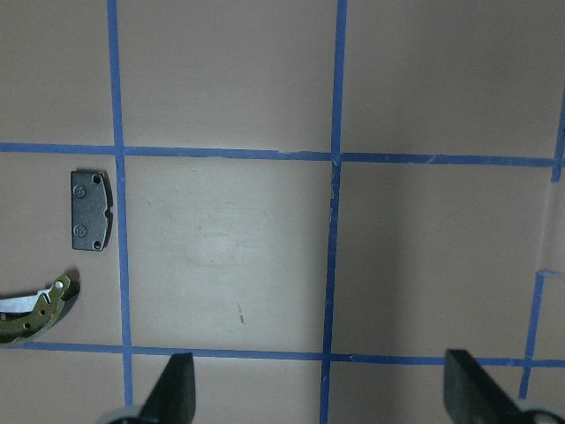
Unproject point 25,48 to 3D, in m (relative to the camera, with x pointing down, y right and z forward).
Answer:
(-0.178, -0.279, 0.438)

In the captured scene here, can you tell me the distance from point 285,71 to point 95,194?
0.248 m

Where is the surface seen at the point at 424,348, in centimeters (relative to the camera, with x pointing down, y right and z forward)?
(16.1, 16.7, 49.0)

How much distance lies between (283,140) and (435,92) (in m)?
0.170

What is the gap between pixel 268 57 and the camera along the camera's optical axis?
1.428 ft

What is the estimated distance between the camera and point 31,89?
445 millimetres

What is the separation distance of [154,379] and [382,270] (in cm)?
30.7

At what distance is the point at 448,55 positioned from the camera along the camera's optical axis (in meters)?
0.432

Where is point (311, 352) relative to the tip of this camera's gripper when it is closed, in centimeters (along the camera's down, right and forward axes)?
(11.0, 1.9, 33.3)

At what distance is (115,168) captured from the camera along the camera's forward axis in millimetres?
458

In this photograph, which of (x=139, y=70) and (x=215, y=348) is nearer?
(x=139, y=70)

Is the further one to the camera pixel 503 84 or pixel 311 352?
pixel 311 352

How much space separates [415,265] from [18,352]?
1.607 ft

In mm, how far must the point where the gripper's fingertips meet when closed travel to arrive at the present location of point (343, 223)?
313

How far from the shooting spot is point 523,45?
42.8 centimetres

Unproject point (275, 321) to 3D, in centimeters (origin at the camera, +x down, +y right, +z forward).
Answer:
(12.8, -1.1, 48.7)

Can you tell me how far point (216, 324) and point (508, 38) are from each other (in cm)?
45.1

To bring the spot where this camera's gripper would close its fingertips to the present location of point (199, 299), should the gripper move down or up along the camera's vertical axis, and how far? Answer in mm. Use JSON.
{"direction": "down", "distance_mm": 43}

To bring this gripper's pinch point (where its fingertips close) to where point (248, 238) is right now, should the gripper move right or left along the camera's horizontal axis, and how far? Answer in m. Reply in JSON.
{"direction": "left", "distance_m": 0.054}

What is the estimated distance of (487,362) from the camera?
1.614 feet

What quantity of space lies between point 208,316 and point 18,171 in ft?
0.892

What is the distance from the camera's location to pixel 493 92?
43.7cm

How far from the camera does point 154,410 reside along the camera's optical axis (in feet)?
0.363

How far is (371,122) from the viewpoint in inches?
17.51

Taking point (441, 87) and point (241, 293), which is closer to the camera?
point (441, 87)
